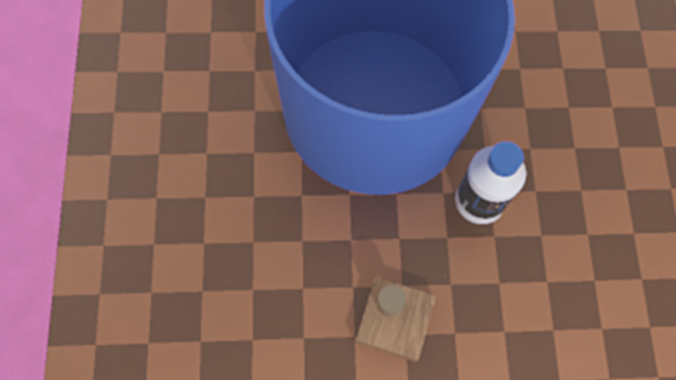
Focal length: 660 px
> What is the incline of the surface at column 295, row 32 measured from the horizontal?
88 deg
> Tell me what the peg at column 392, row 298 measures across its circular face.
0.026 meters
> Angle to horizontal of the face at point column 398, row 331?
0 deg
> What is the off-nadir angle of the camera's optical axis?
22 deg
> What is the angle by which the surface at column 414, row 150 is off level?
88 deg
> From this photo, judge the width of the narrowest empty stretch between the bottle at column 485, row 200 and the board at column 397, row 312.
0.094 meters
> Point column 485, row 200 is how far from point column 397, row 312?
0.137 meters
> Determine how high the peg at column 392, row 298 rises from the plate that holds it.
0.025 meters
